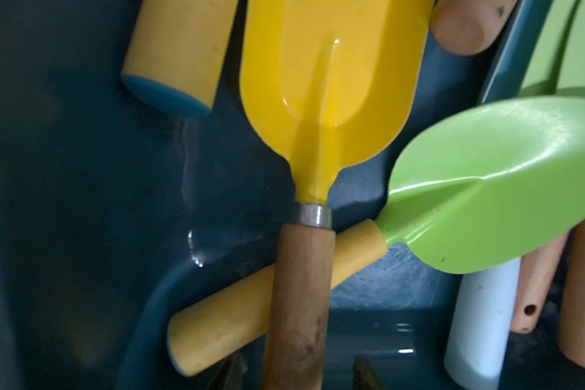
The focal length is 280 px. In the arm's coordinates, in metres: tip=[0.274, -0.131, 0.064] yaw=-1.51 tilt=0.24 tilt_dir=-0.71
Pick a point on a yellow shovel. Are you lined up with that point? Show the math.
Yellow shovel: pixel (339, 7)
Where the gripper would land: (301, 346)
Gap right in the image ≈ 0.021 m
Gap up in the image ≈ 0.106 m
Image right, in the arm's axes = (cos(yaw), sin(yaw)) = (cos(-1.51), sin(-1.51)) = (0.061, -0.998)
Image up, in the arm's axes = (-sin(yaw), cos(yaw)) = (0.998, 0.061)
Move = gap right × image right + gap up × image up = 0.021 × (0.061, -0.998) + 0.106 × (0.998, 0.061) = (0.107, -0.014) m
New position = tip + move = (0.274, -0.131) + (0.107, -0.014) = (0.381, -0.145) m
Distance to move = √(0.107² + (-0.014)²) = 0.108 m
Lined up (within 0.02 m)? 0.108 ≥ 0.02, so no
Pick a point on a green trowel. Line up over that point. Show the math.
Green trowel: pixel (507, 172)
Where the gripper would land: (301, 346)
Gap right in the image ≈ 0.098 m
Gap up in the image ≈ 0.046 m
Image right, in the arm's axes = (cos(yaw), sin(yaw)) = (cos(-1.51), sin(-1.51)) = (0.061, -0.998)
Image up, in the arm's axes = (-sin(yaw), cos(yaw)) = (0.998, 0.061)
Move = gap right × image right + gap up × image up = 0.098 × (0.061, -0.998) + 0.046 × (0.998, 0.061) = (0.052, -0.095) m
New position = tip + move = (0.274, -0.131) + (0.052, -0.095) = (0.326, -0.226) m
Distance to move = √(0.052² + (-0.095)²) = 0.108 m
Already lined up (within 0.02 m)? 0.108 ≥ 0.02, so no
